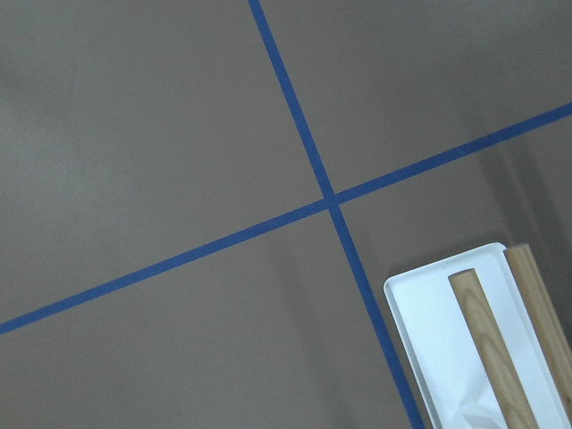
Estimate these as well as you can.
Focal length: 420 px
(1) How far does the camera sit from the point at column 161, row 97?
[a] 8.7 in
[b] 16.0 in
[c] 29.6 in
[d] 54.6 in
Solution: [b]
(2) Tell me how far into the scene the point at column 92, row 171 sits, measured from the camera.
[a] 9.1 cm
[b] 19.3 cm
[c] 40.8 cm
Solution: [c]
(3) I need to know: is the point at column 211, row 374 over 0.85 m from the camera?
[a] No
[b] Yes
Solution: [a]
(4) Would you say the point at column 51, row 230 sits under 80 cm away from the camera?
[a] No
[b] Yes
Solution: [b]
